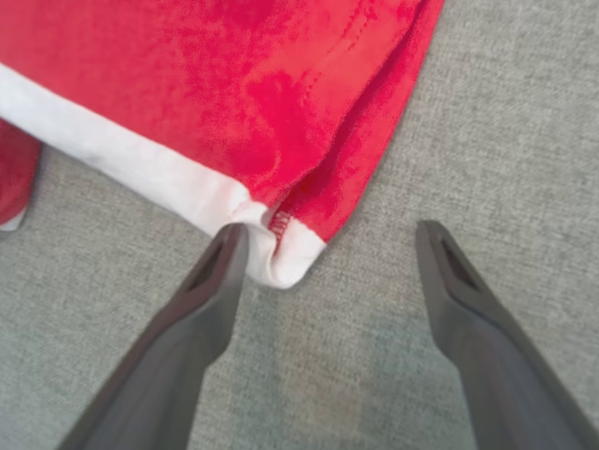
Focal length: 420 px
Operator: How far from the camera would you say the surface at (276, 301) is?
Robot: Approx. 117mm.
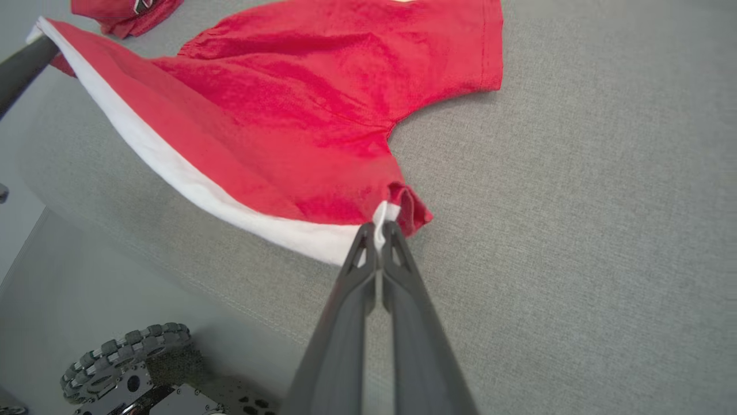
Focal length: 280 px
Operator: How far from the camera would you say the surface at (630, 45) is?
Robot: Approx. 270mm.
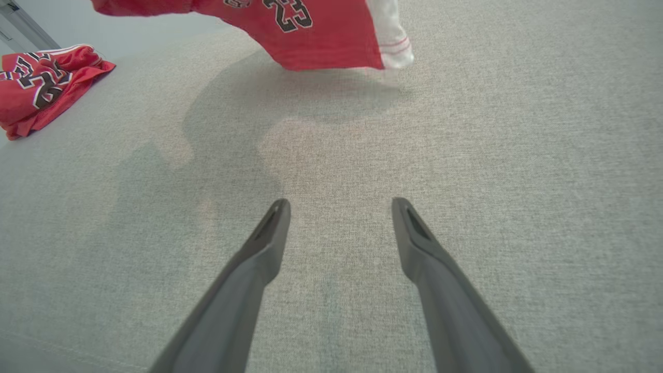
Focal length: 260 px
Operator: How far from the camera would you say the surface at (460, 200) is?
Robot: Approx. 157mm.
